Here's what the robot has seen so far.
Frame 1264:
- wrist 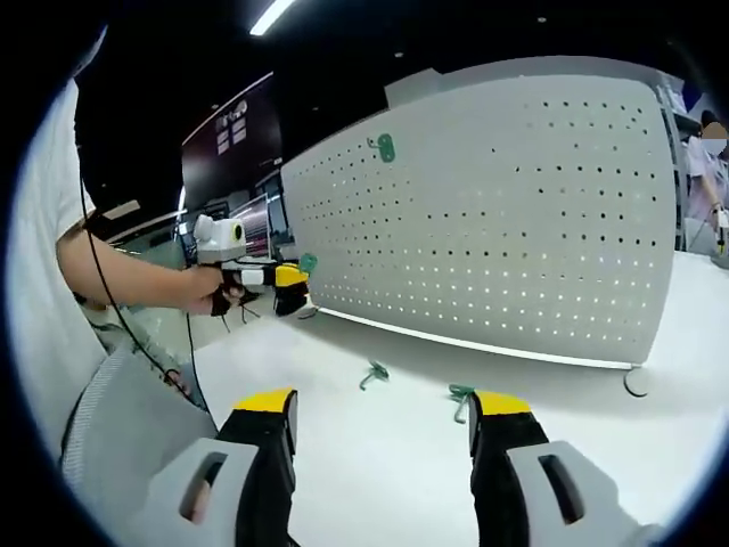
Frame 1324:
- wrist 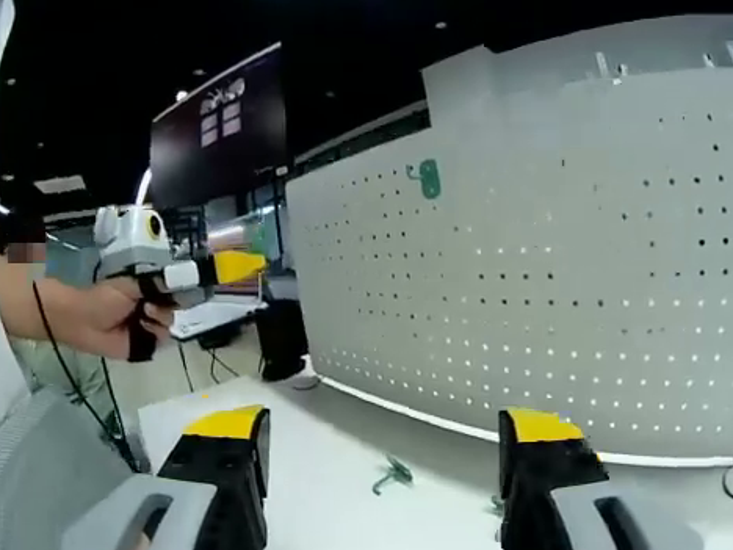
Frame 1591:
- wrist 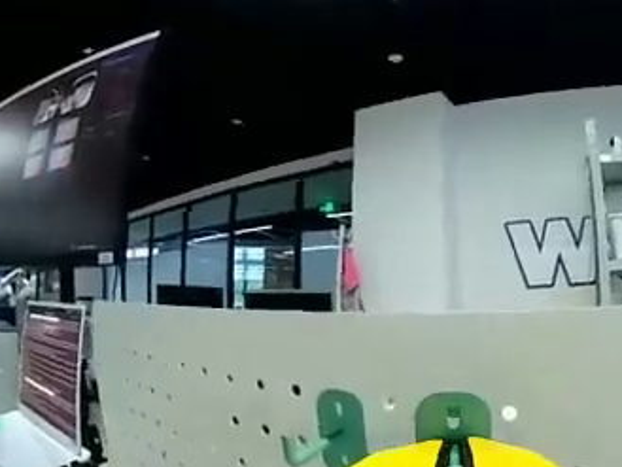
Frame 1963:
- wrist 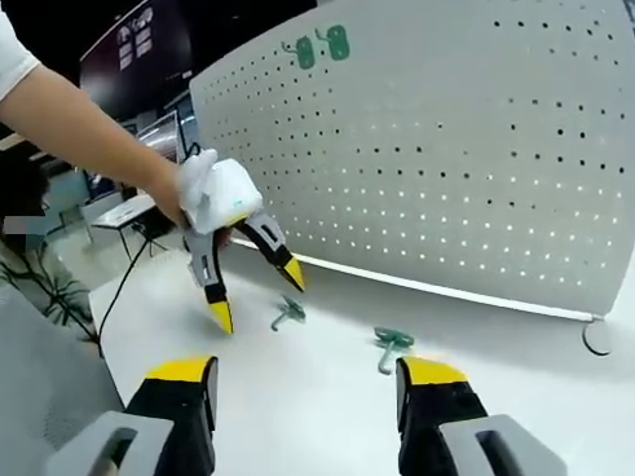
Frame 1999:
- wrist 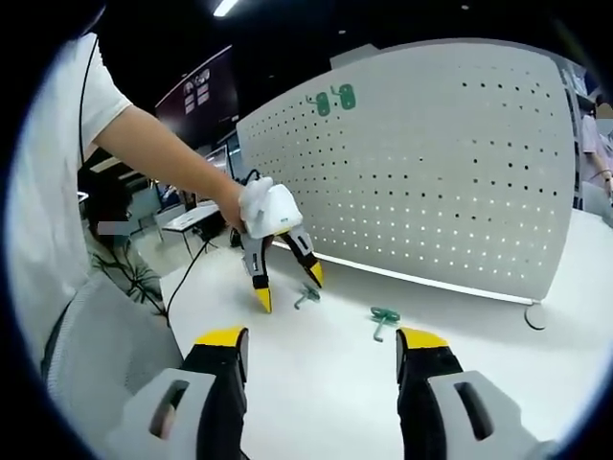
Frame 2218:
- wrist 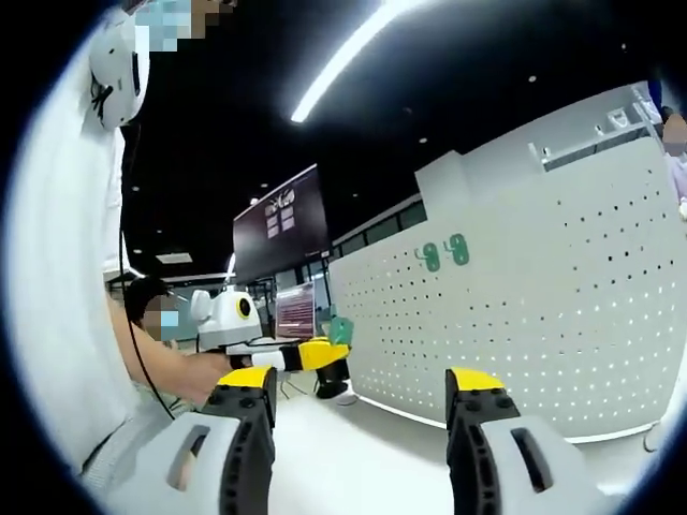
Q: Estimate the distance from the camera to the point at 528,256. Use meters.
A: 0.218 m
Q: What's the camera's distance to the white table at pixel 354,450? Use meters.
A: 0.306 m
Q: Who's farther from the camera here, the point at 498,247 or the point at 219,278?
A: the point at 219,278
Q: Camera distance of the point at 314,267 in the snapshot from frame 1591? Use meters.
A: 3.878 m
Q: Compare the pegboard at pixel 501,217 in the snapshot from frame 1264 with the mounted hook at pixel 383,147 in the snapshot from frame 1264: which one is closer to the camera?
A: the pegboard
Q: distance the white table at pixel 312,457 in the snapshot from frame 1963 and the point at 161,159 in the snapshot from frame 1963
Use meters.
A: 0.346 m
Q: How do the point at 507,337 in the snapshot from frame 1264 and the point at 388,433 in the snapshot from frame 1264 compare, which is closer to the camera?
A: the point at 388,433 in the snapshot from frame 1264
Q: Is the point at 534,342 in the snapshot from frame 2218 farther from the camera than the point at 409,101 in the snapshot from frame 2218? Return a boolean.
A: false
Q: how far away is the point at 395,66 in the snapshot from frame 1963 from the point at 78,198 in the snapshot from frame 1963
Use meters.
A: 6.200 m
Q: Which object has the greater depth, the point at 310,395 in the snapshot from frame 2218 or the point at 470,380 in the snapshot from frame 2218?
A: the point at 310,395 in the snapshot from frame 2218
